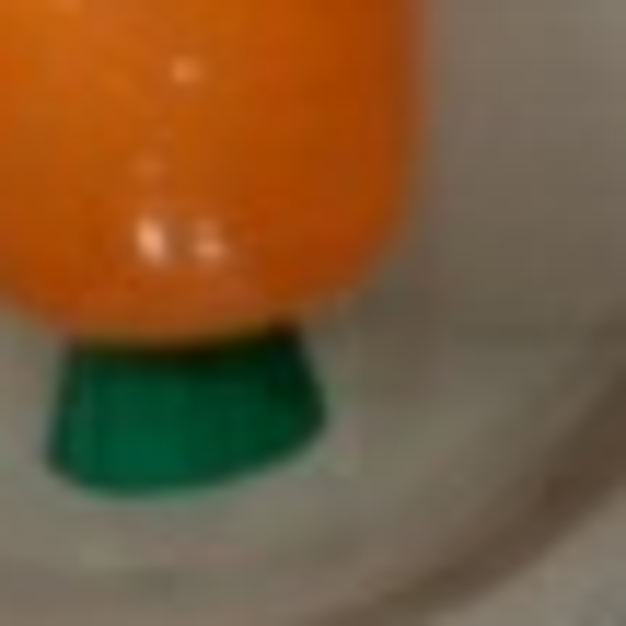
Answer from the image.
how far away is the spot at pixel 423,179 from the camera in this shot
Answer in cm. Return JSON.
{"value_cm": 14.5}
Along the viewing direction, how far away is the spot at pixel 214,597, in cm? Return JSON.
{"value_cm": 15.4}
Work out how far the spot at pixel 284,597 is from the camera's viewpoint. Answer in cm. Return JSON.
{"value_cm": 15.4}
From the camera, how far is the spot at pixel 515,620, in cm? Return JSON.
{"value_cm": 14.6}
